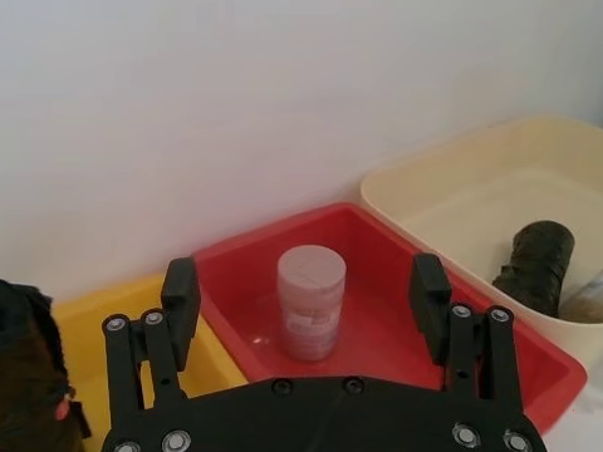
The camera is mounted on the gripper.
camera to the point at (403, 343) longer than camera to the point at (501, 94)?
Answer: No.
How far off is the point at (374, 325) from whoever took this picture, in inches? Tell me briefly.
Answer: 16.9 inches, roughly.
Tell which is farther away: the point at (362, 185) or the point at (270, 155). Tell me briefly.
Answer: Farther: the point at (362, 185)
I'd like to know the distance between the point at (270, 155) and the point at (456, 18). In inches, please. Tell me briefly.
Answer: The distance is about 9.1 inches.
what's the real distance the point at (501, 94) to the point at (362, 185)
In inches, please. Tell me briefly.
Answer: Estimated: 9.5 inches.
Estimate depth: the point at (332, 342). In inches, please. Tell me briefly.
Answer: I'd say 15.2 inches.
